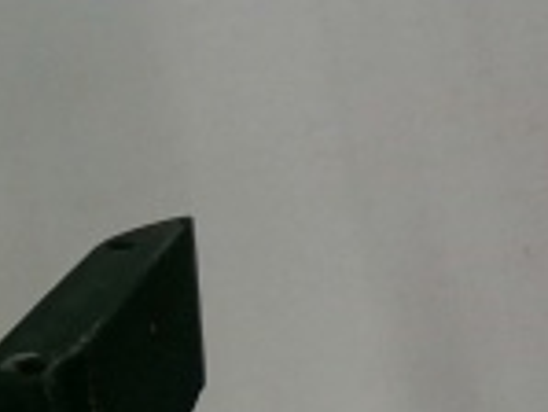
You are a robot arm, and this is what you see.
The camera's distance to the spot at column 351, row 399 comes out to 10.0 inches.
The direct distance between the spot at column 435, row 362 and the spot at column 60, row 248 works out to 4.9 inches.
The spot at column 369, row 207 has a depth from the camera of 10.1 inches.
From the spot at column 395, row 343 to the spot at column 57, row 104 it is 5.2 inches.
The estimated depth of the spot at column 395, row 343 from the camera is 10.0 inches.
